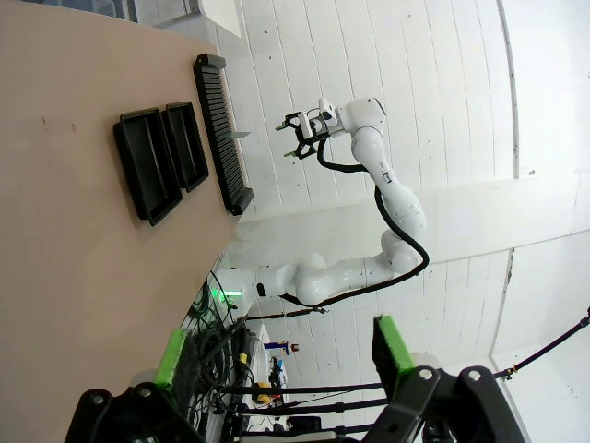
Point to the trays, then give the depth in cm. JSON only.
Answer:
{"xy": [148, 170], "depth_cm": 56.5}

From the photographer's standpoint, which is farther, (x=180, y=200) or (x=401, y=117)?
(x=401, y=117)

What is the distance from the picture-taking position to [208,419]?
0.88 metres

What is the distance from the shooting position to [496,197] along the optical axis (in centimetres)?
200.9

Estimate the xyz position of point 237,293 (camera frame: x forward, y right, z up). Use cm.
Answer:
(114.7, -19.9, -24.0)

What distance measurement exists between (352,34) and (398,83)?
417 mm

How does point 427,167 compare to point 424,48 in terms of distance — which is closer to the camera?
point 424,48

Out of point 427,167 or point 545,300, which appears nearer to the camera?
point 427,167

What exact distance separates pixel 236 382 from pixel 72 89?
1047 mm

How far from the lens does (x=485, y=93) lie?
182.1cm

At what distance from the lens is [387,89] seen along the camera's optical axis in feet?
6.22

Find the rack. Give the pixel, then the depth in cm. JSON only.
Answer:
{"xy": [222, 129], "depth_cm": 95.9}

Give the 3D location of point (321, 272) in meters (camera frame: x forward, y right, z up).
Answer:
(1.094, 0.091, -0.155)

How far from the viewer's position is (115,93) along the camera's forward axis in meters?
0.47

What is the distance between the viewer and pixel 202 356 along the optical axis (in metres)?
0.91

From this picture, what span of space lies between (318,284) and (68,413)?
0.87 metres

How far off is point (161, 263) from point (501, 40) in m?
2.35

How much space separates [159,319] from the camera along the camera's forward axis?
1.765 feet

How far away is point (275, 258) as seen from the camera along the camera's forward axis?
2.31m
